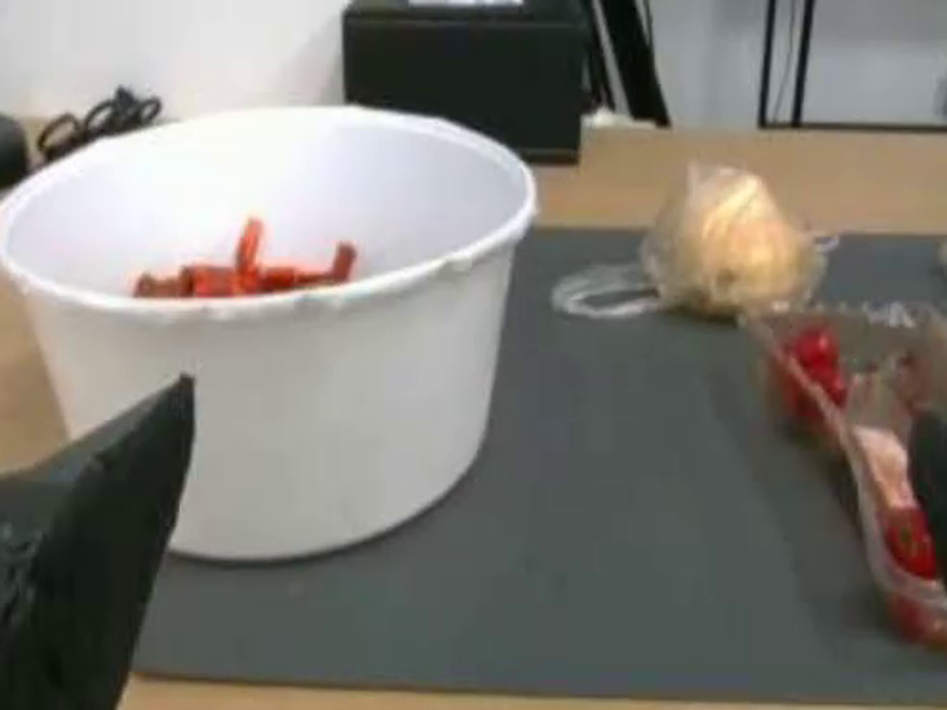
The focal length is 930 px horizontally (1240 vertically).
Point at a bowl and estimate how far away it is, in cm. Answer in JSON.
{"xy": [270, 319], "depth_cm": 31.6}
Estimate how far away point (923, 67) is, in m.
3.02
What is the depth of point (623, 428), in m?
0.45
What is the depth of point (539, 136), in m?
0.77
